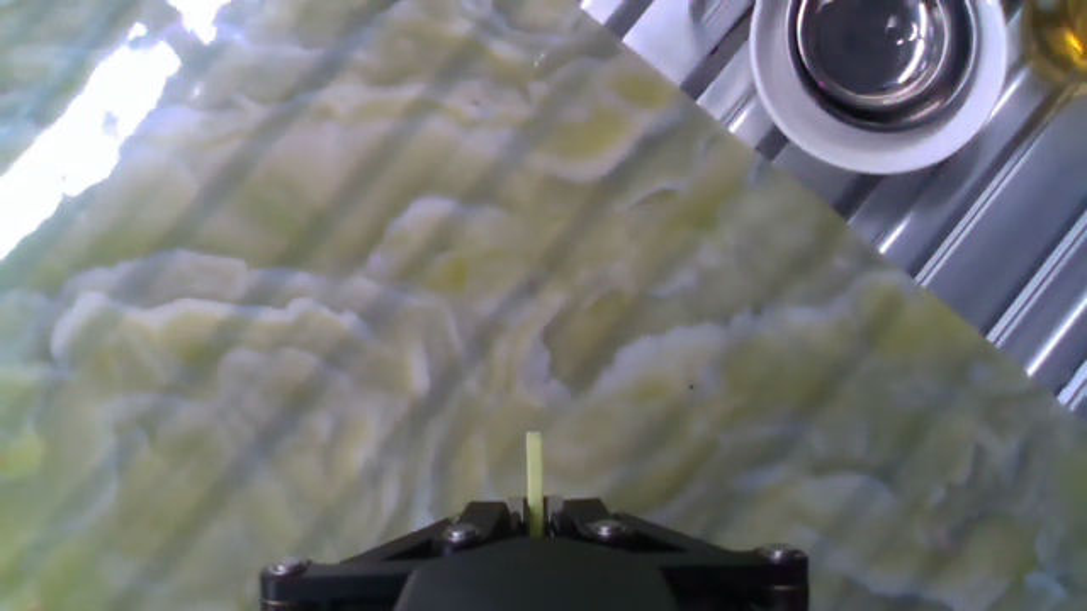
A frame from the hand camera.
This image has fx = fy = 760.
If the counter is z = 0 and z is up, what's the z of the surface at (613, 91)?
About 0.000 metres
